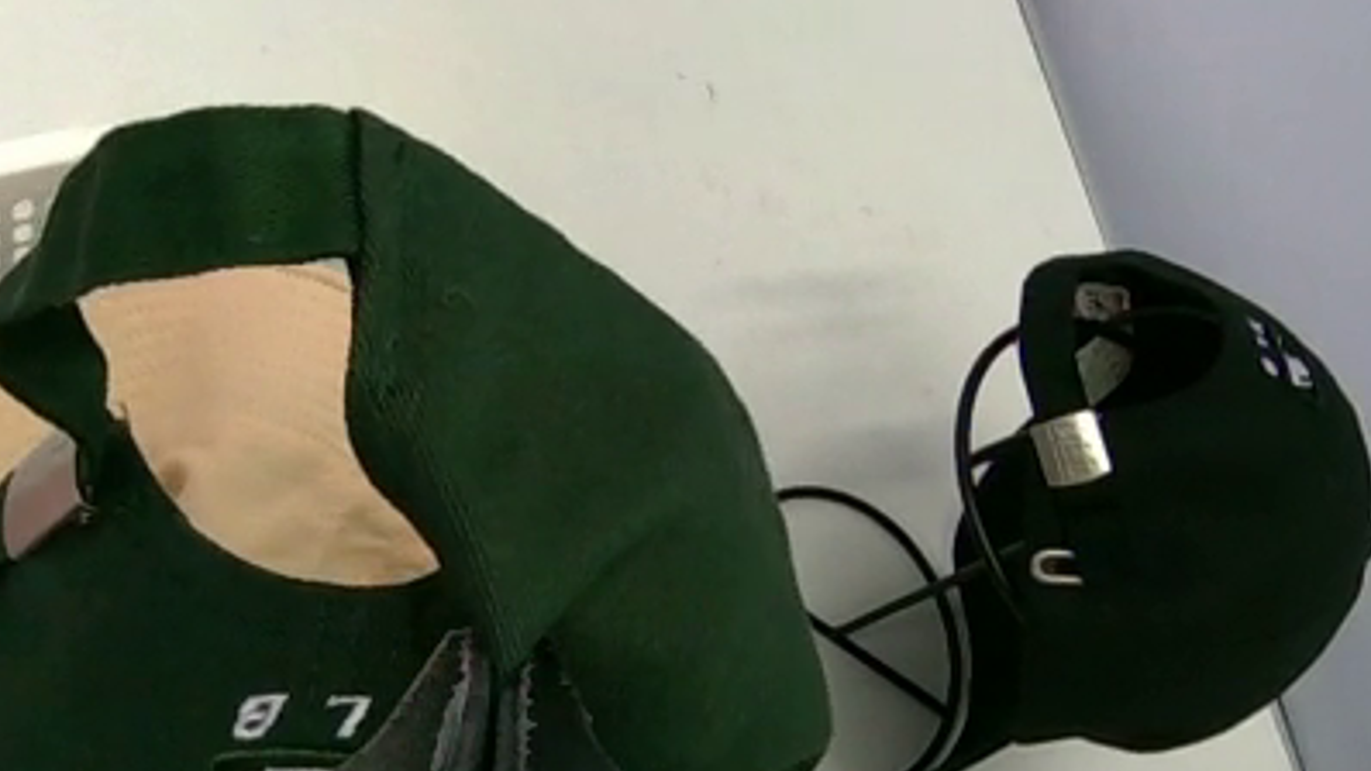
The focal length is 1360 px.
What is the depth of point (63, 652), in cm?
18.6
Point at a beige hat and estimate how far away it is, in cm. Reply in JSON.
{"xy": [225, 363], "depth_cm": 43.2}
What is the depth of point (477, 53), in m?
0.628
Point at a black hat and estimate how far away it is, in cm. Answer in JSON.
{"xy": [1172, 528], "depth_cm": 40.6}
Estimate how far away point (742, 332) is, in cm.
64.9
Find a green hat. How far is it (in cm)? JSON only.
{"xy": [94, 672], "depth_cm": 18.3}
